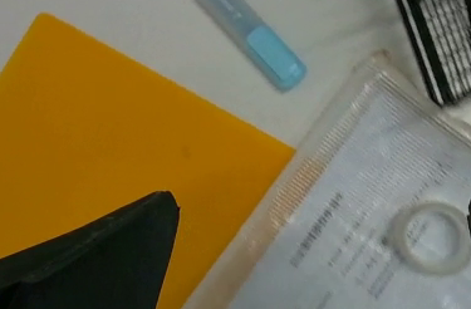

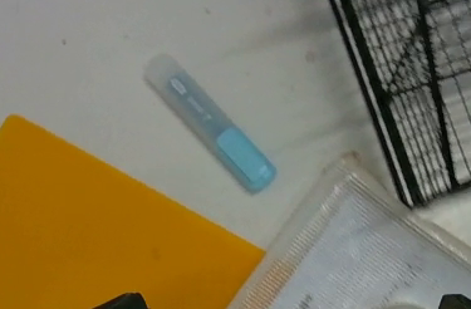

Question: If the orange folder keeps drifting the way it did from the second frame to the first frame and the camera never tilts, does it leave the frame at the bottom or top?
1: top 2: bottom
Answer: 1: top

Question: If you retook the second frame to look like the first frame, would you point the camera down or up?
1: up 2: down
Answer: 2: down

